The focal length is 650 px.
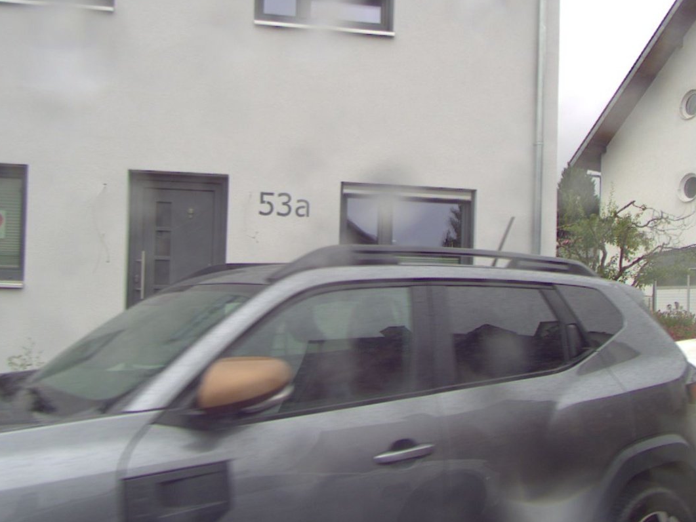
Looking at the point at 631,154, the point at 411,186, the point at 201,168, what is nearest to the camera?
the point at 201,168

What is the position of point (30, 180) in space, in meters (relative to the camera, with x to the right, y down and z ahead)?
(-3.33, -0.81, 6.67)

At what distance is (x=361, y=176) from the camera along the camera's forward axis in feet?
24.0

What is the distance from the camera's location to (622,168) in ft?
89.8

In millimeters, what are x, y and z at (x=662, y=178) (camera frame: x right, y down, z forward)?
(11906, -3008, 25233)

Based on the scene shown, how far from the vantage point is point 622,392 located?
2758 mm

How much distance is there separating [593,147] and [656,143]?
361 cm

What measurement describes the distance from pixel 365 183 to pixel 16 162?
3.75 meters

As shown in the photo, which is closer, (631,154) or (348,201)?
(348,201)

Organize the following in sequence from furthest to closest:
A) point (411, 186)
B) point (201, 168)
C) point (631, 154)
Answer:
point (631, 154) > point (411, 186) > point (201, 168)

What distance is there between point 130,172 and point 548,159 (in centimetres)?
480

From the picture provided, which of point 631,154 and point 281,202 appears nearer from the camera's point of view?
point 281,202

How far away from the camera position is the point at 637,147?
26607 millimetres

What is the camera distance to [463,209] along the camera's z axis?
25.1 ft

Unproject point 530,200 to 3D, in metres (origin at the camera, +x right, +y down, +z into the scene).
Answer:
(2.09, -0.66, 7.58)

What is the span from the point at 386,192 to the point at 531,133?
6.07 ft

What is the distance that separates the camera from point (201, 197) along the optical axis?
7.16 meters

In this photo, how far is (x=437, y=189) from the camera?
7.60 m

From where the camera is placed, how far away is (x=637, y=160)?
26.6 metres

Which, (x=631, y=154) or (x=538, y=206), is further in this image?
(x=631, y=154)

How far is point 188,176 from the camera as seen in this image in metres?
7.13

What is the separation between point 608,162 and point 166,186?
82.2ft

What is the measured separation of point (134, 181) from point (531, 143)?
4542 mm
